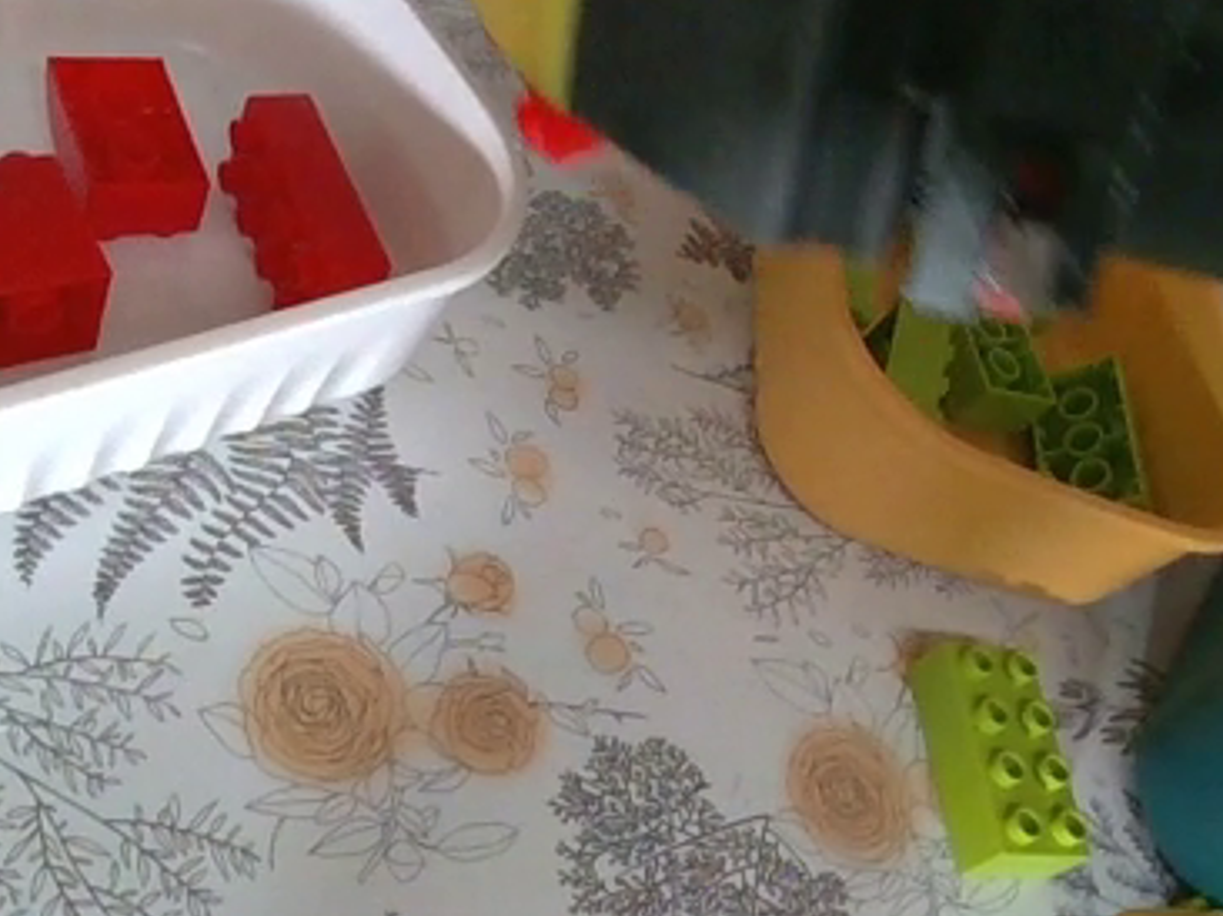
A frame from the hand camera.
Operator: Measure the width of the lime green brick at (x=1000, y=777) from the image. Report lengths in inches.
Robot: 1.4
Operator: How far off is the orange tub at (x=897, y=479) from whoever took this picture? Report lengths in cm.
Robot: 36.9
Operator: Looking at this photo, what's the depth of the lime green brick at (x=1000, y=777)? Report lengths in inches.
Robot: 13.8
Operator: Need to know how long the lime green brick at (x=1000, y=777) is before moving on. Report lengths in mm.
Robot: 67
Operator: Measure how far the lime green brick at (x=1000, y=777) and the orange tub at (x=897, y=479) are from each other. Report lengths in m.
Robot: 0.086
